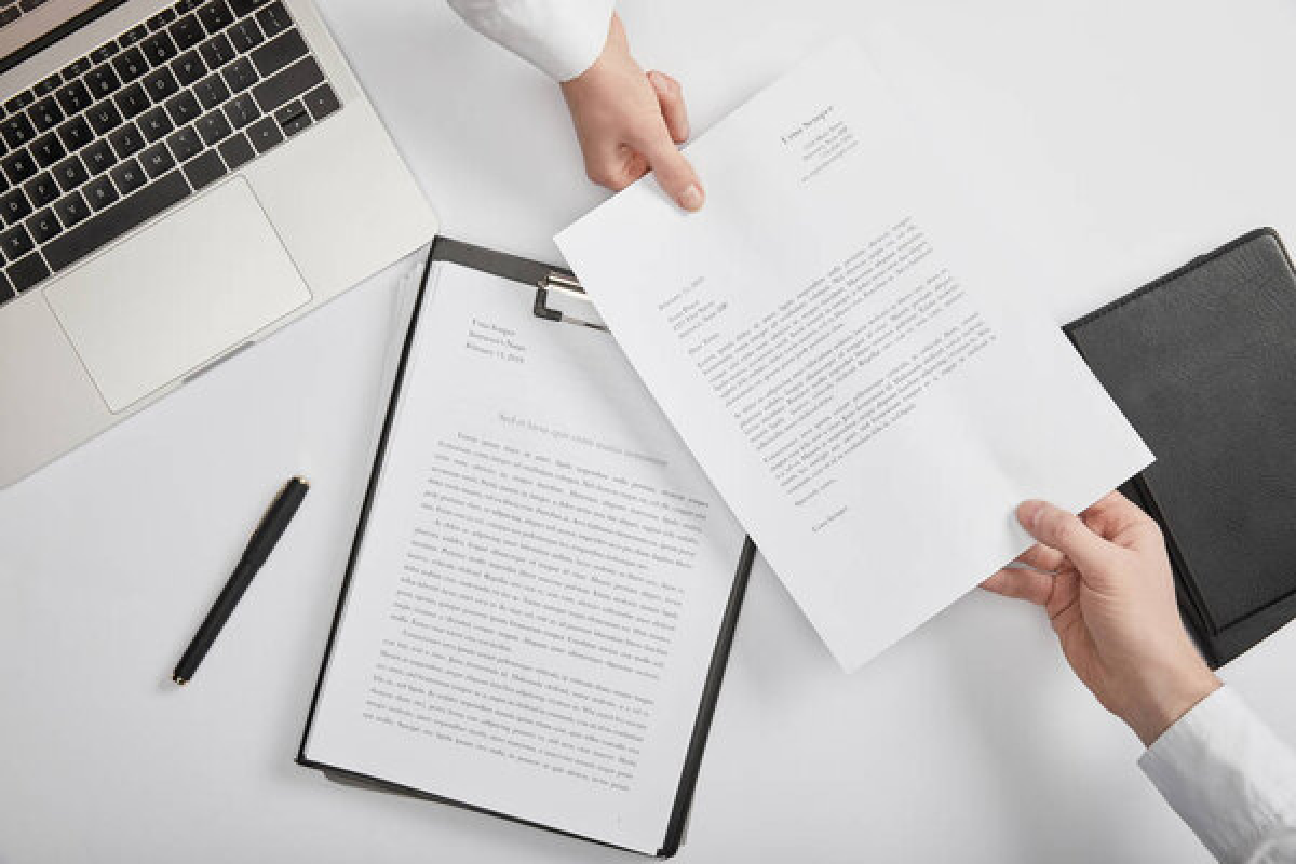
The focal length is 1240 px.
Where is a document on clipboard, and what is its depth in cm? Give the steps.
Location: (528, 573)
Edge pixels: (506, 258), (549, 828)
Apparent span = √((549 − 506)² + (828 − 258)²) = 572 px
Physical span ≈ 32.8 cm
Depth = focal length × physical span ÷ apparent span = 1240 × 32.8 ÷ 572 = 71.1 cm
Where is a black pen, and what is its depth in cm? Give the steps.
Location: (243, 575)
Edge pixels: (178, 683), (301, 478)
Apparent span = √((301 − 178)² + (683 − 478)²) = 239 px
Physical span ≈ 13.9 cm
Depth = focal length × physical span ÷ apparent span = 1240 × 13.9 ÷ 239 = 72.1 cm
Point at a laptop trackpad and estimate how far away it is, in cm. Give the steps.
Location: (178, 294)
Edge pixels: (78, 353), (277, 236)
Apparent span = √((277 − 78)² + (353 − 236)²) = 231 px
Physical span ≈ 13.2 cm
Depth = focal length × physical span ÷ apparent span = 1240 × 13.2 ÷ 231 = 70.9 cm
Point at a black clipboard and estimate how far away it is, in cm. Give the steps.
Location: (733, 605)
Edge pixels: (448, 238), (599, 843)
Apparent span = √((599 − 448)² + (843 − 238)²) = 624 px
Physical span ≈ 36.0 cm
Depth = focal length × physical span ÷ apparent span = 1240 × 36.0 ÷ 624 = 71.5 cm
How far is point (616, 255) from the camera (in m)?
0.696
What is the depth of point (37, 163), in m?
0.702
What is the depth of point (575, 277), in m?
0.709
